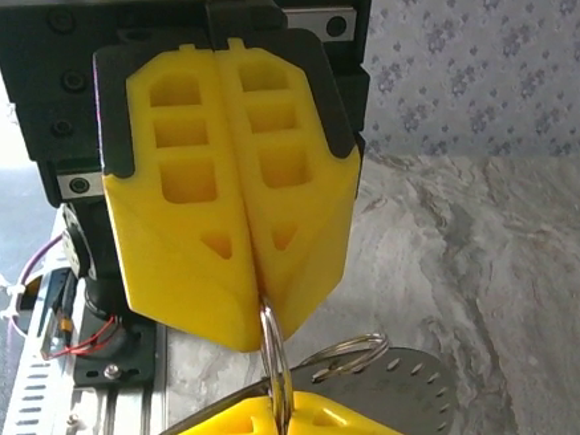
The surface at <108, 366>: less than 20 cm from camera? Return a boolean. false
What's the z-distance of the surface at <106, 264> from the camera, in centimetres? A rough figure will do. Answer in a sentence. From the viewpoint of this photo, the surface at <106, 264> is 41 cm away.
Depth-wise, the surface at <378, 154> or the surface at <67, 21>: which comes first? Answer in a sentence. Between the surface at <378, 154> and the surface at <67, 21>, the one more in the foreground is the surface at <67, 21>.
